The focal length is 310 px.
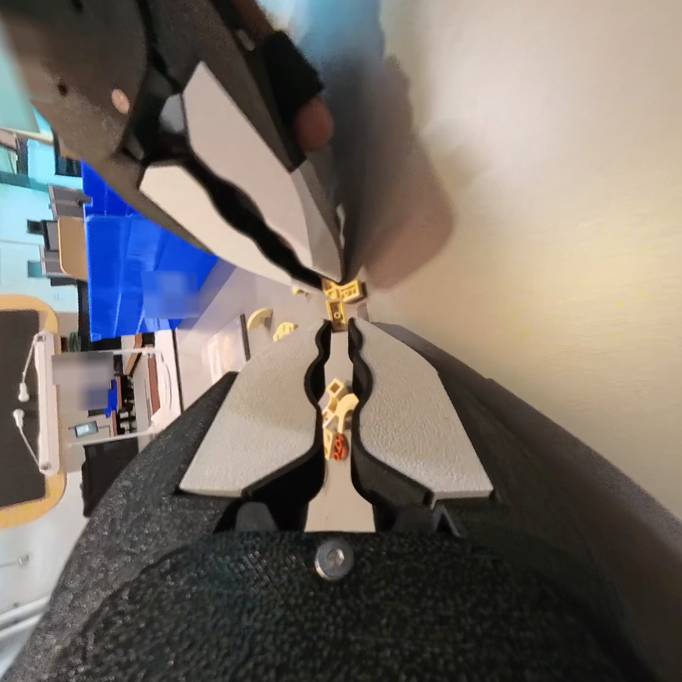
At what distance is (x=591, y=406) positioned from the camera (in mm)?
84

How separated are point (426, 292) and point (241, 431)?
3.40 inches

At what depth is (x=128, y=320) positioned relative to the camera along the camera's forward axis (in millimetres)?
385

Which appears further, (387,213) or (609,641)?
(387,213)

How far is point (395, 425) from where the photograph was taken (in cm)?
7.7

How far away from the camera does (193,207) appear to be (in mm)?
139

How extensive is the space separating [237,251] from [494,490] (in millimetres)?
140

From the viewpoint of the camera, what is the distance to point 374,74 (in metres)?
0.14

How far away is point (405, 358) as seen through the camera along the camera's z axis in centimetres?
10.1

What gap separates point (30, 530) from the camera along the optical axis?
4598mm

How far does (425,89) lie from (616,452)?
13.7 cm

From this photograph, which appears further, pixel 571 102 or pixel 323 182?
pixel 323 182

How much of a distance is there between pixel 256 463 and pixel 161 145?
0.465ft

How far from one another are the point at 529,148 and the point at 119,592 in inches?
5.48

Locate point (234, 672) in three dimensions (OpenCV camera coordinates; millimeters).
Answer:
(-13, 41, 37)

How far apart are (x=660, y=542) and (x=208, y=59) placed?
0.597 feet

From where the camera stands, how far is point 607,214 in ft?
0.26

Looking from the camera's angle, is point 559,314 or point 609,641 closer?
point 609,641

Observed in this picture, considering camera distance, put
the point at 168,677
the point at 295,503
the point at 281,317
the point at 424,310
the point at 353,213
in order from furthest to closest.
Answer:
1. the point at 281,317
2. the point at 353,213
3. the point at 424,310
4. the point at 295,503
5. the point at 168,677

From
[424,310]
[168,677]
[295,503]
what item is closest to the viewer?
[168,677]

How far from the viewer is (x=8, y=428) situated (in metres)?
0.44

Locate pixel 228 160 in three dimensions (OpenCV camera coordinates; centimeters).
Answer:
(-4.3, -6.9, 11.9)

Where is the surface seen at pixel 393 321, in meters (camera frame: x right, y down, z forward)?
(0.023, -0.008, 0.137)
